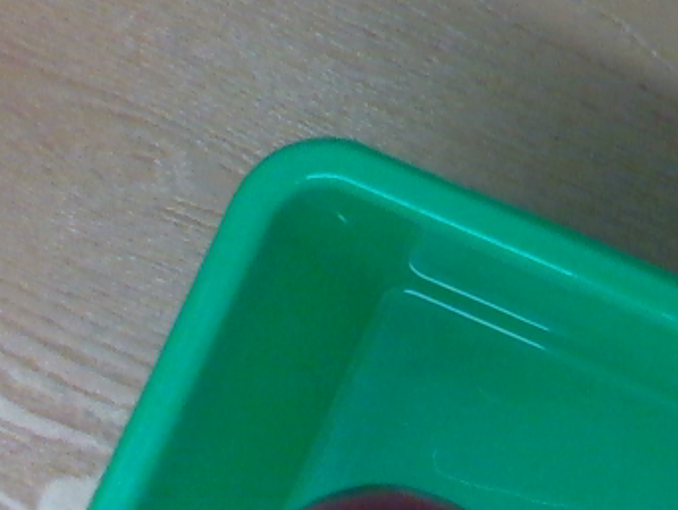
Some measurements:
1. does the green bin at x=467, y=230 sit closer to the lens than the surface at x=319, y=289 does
Yes
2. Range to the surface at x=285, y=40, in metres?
0.439 m
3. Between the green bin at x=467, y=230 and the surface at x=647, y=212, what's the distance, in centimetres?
14.2 cm
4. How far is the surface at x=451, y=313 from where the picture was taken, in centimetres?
42.6 cm
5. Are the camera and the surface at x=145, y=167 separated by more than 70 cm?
No
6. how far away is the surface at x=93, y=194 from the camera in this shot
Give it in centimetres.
45.2 cm
